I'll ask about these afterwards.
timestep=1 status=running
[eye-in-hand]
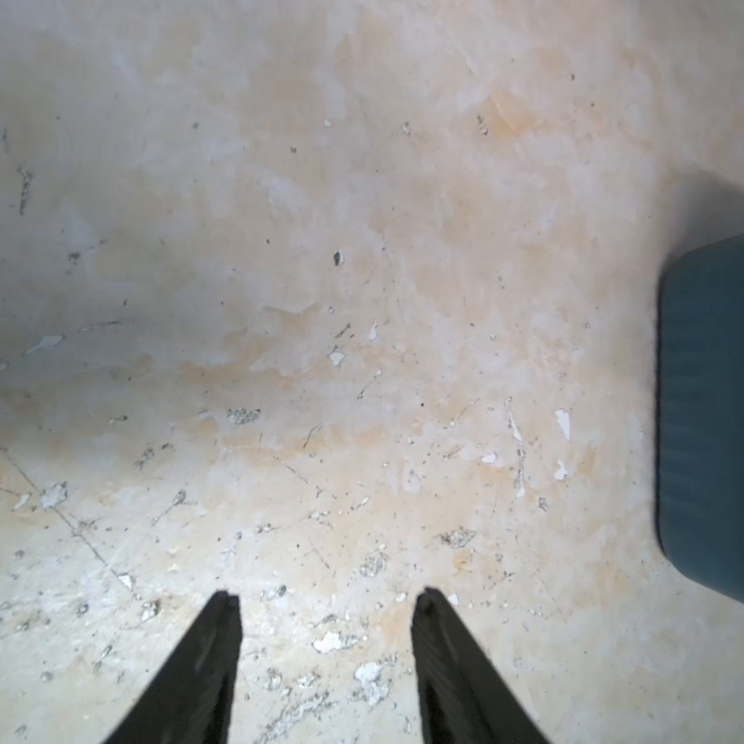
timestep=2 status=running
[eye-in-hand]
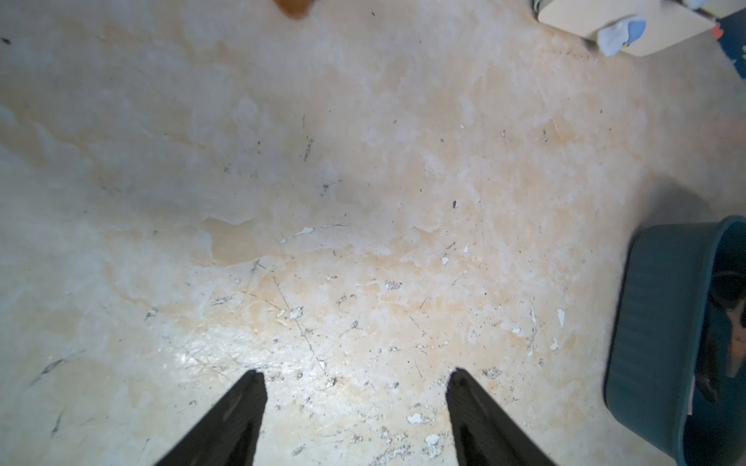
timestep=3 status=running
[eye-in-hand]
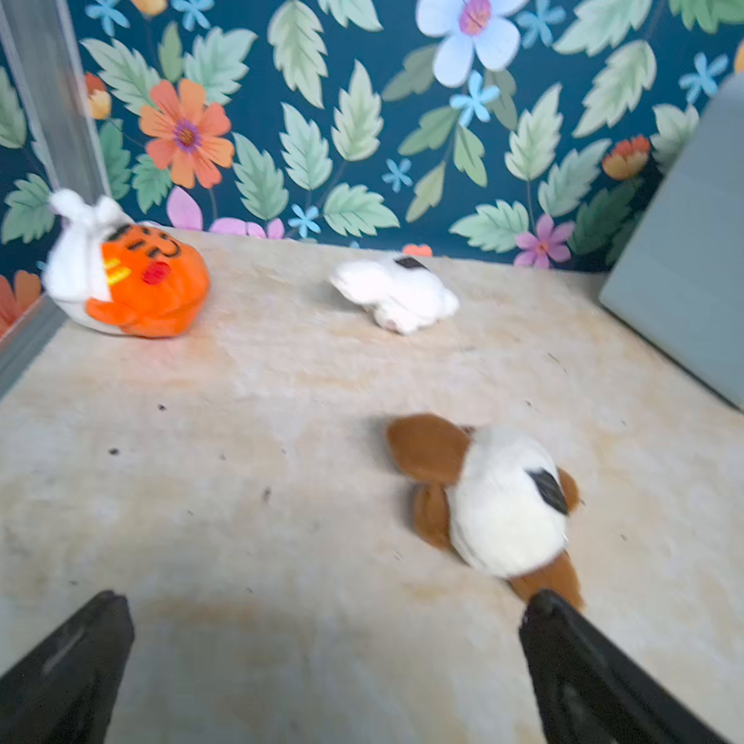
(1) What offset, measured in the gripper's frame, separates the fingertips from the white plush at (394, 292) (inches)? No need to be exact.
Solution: 2 to the right, 0 up, 9 forward
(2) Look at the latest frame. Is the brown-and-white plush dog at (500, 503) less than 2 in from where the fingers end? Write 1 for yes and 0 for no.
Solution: 0
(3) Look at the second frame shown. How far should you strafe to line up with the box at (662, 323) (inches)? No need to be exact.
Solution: 12 to the right
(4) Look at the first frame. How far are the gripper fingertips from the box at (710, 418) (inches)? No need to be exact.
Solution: 11
